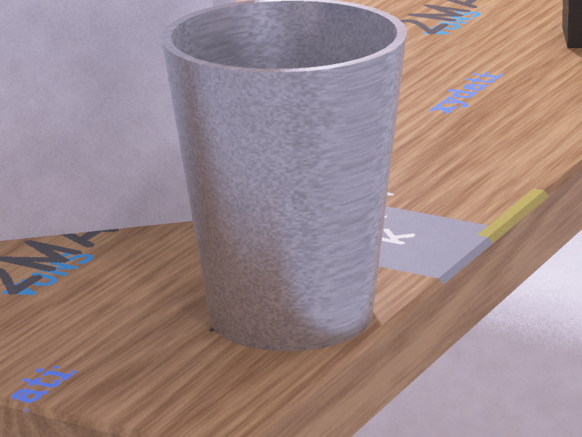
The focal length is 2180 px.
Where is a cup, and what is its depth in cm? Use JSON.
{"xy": [286, 162], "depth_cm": 65.5}
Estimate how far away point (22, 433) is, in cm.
66.2
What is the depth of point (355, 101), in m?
0.65
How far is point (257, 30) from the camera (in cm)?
71.0
